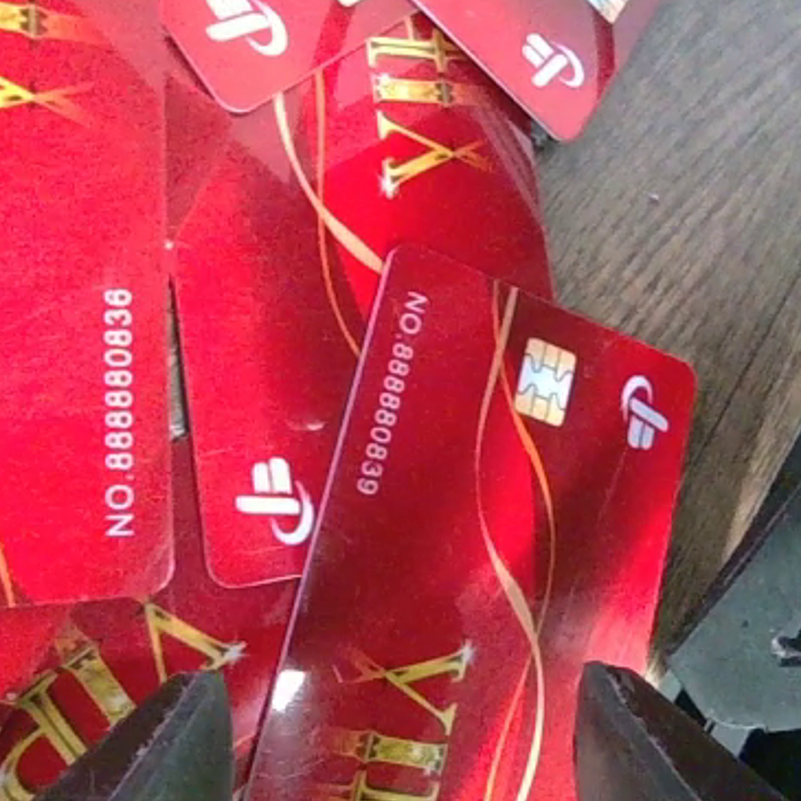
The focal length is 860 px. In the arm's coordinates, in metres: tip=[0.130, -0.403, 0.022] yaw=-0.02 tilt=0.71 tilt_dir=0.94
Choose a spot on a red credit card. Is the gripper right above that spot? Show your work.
Red credit card: pixel (490, 545)
Spot straight below the gripper: (362, 703)
Error right in the picture: about 0.018 m
Error up in the picture: about 0.019 m
Picture right, in the arm's axes = (cos(yaw), sin(yaw)) = (cos(-0.02), sin(-0.02)) = (1.000, -0.020)
Picture up, in the arm's axes = (-sin(yaw), cos(yaw)) = (0.020, 1.000)
Move = error right * picture right + error up * picture up = 0.018 * (1.000, -0.020) + 0.019 * (0.020, 1.000) = (0.018, 0.019) m
Target = tip + move = (0.130, -0.403) + (0.018, 0.019) = (0.148, -0.384) m
Distance to move = sqrt(0.018^2 + 0.019^2) = 0.026 m
Lined up (within 0.02 m)? 0.026 >= 0.02, so no
